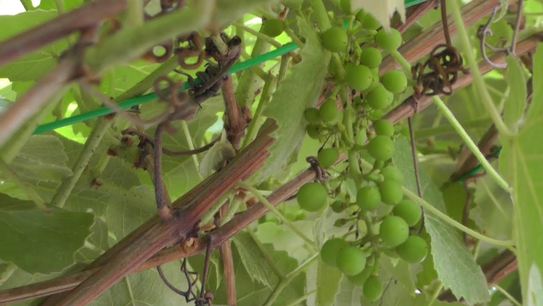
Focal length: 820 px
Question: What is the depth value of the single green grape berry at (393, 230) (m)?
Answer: ~0.286m

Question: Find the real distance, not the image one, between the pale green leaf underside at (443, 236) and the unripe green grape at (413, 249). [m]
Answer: ~0.069m

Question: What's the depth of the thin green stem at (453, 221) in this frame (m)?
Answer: ~0.319m

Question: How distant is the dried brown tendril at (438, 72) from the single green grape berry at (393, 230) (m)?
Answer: ~0.070m

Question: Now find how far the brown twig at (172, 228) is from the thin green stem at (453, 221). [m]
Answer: ~0.108m

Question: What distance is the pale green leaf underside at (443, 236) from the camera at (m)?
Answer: ~0.357m

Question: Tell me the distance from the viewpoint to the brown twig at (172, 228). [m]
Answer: ~0.307m

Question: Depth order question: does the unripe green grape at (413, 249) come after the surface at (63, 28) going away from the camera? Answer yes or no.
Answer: Yes

